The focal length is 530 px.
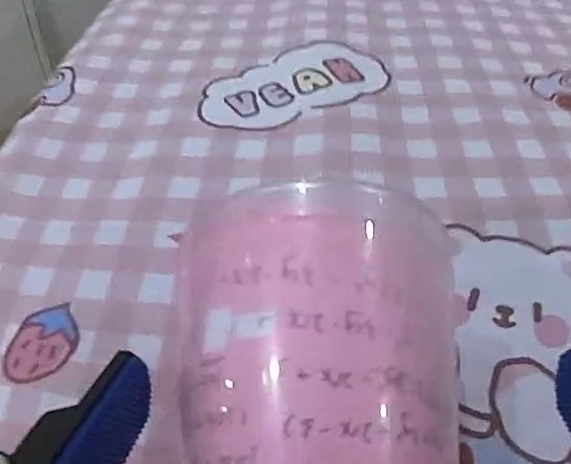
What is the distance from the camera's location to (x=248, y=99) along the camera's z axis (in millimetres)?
247

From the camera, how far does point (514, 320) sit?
6.12 inches

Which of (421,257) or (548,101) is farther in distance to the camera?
(548,101)

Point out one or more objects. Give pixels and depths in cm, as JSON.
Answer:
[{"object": "pink checked tablecloth", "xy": [433, 43], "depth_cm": 27.6}]

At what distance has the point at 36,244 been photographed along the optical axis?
0.628ft

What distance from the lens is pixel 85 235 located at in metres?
0.193

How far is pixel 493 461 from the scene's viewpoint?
0.413ft

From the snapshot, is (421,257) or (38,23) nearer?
(421,257)

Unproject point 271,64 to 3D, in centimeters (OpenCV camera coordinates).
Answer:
(-0.8, -8.6, 26.8)

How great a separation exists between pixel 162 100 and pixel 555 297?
7.67 inches

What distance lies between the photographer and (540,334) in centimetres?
15.0

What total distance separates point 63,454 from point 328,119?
0.602 ft

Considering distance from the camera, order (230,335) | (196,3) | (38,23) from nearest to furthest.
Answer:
(230,335)
(196,3)
(38,23)

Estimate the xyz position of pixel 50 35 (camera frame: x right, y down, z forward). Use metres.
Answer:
(-0.672, -0.533, 1.323)

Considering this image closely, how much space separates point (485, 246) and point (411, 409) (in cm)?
10.0

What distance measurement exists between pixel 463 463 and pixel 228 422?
7.1 centimetres

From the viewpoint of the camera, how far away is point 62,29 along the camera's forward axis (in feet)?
4.298

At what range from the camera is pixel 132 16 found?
0.319 m
